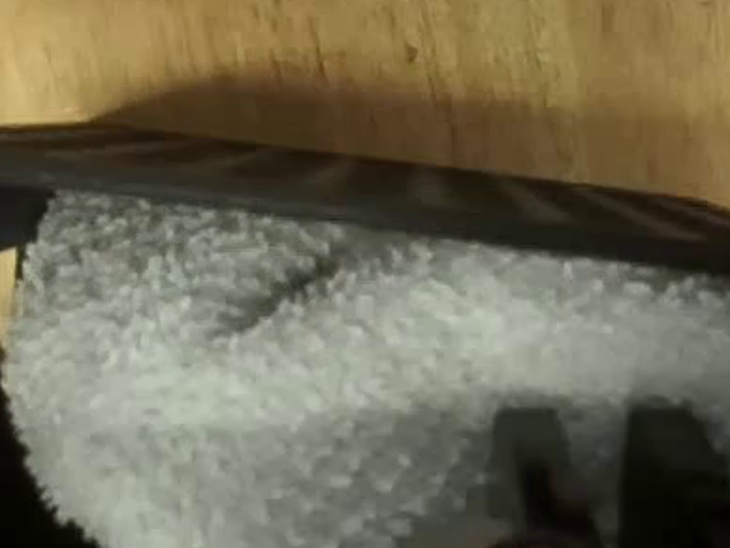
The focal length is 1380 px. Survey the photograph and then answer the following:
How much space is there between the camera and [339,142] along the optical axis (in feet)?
0.976

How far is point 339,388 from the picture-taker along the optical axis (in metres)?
0.173

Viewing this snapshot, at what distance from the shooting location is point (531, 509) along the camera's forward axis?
0.437ft

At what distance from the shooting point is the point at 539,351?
0.166 meters

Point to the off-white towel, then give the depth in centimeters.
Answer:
(309, 379), 17.4 centimeters

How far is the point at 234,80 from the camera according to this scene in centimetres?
29.7

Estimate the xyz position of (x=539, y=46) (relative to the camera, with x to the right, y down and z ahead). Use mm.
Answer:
(37, -48, 293)

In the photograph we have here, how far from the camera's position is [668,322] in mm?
164

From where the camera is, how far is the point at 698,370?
162 millimetres

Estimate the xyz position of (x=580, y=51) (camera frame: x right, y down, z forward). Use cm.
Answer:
(4.5, -4.7, 29.3)

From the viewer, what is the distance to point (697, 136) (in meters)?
0.294
